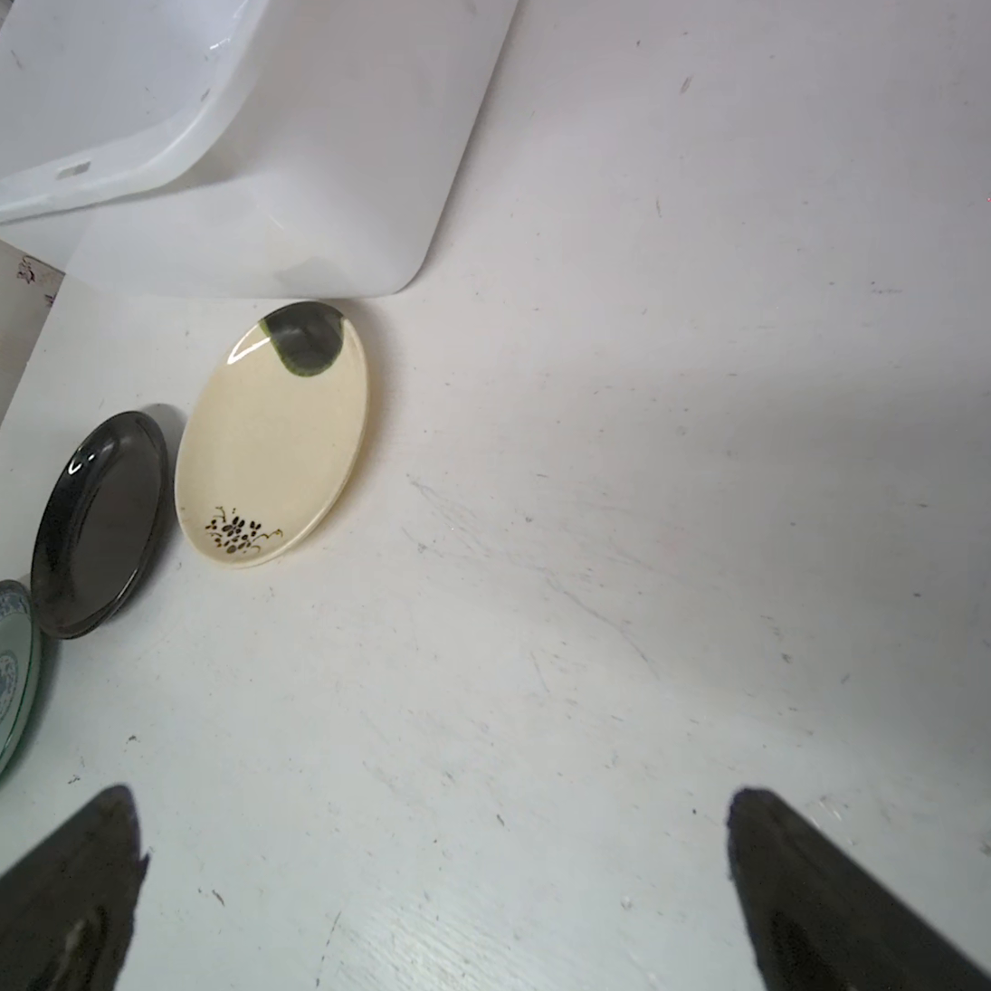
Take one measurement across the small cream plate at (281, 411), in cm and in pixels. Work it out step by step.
Actual size ≈ 14.7 cm
Edges: (219, 562), (330, 307)
Size in the image = √((330 - 219)² + (562 - 307)²) = 278 px
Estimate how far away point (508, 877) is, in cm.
21.7
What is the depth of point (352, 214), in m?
0.29
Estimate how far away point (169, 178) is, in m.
0.22
